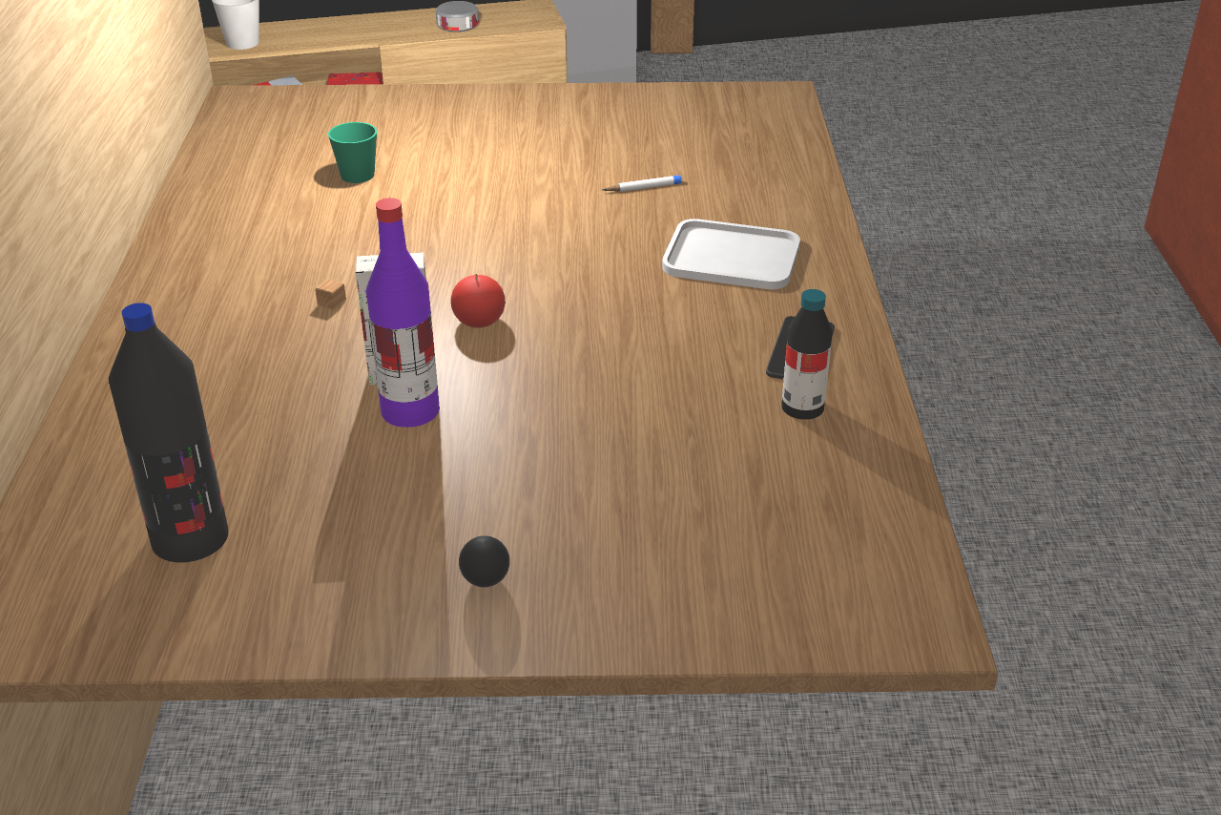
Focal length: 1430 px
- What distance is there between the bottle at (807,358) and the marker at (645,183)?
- around 2 ft
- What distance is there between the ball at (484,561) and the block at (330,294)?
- around 2 ft
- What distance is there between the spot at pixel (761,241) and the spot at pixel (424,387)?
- around 2 ft
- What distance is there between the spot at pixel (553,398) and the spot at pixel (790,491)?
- around 1 ft
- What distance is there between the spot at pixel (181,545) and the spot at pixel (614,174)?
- around 4 ft
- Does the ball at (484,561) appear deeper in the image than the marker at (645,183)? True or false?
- false
